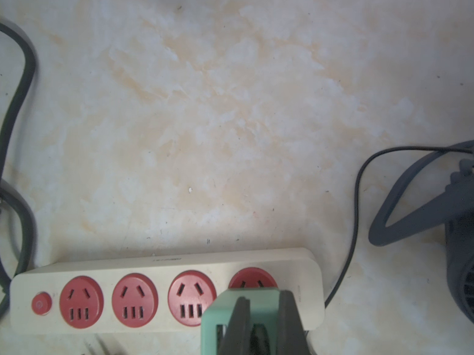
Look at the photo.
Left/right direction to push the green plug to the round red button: left.
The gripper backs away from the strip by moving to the right.
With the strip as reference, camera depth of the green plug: closer.
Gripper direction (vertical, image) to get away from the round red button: up.
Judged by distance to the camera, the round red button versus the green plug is farther.
